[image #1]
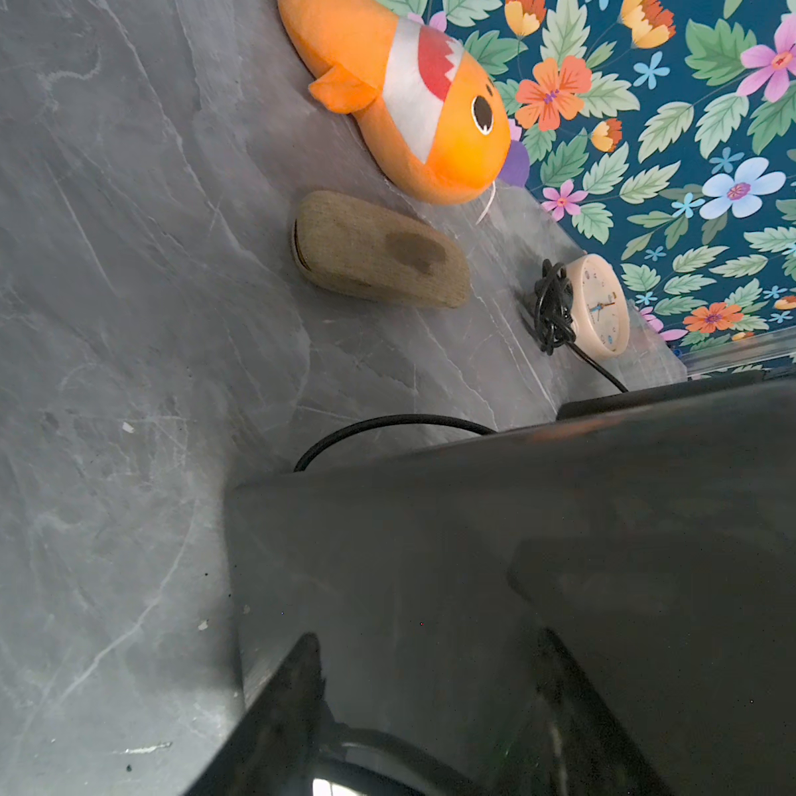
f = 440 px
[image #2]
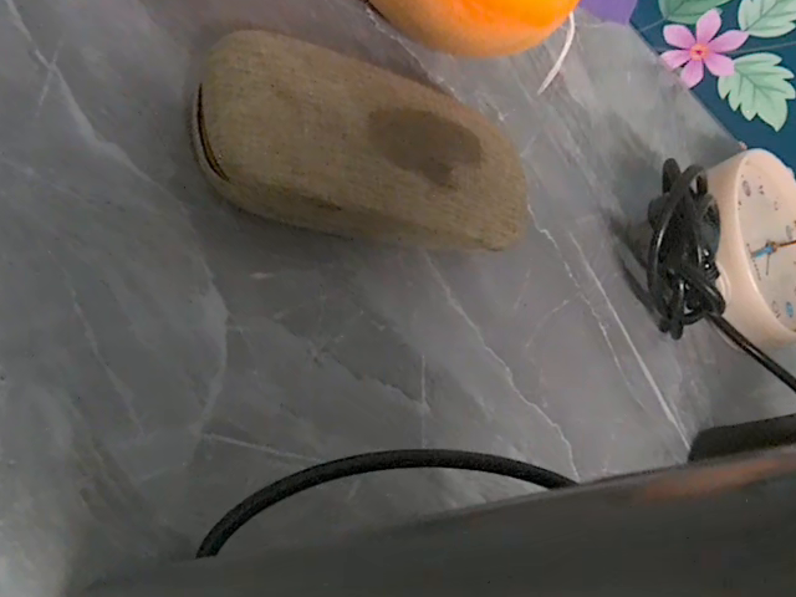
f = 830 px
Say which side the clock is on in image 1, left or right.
right
